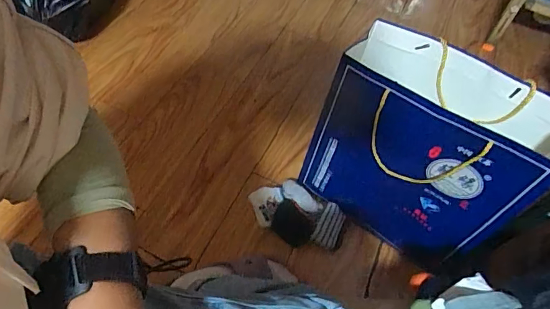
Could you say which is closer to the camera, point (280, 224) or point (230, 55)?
point (280, 224)

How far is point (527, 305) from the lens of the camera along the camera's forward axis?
54.1cm

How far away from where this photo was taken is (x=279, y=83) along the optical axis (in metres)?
1.107

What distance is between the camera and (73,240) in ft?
0.927

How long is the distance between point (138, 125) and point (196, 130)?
0.136 m

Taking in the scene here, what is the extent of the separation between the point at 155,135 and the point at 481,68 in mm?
644

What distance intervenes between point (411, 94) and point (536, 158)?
0.167 m

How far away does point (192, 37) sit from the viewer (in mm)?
1180

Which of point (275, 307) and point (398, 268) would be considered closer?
point (275, 307)

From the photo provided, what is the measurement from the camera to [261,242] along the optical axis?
2.710 feet

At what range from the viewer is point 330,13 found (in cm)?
128.8

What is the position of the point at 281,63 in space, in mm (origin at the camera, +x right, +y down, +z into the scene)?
(15, -253, 1134)

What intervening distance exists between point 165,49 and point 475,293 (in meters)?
0.942

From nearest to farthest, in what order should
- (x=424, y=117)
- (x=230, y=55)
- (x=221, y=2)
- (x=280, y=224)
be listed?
(x=424, y=117)
(x=280, y=224)
(x=230, y=55)
(x=221, y=2)

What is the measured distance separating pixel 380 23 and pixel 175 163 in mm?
496

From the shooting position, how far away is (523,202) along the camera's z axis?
2.033 feet

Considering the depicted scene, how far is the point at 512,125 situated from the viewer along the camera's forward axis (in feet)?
2.231

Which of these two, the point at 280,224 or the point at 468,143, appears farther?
the point at 280,224

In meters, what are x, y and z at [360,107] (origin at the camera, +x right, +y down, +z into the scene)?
(0.132, -0.076, 0.673)

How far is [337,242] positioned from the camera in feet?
2.678

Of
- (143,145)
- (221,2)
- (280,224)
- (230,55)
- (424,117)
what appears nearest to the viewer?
(424,117)

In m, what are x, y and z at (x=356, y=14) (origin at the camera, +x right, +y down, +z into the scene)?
(0.247, -0.439, 1.307)

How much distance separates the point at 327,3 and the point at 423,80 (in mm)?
683
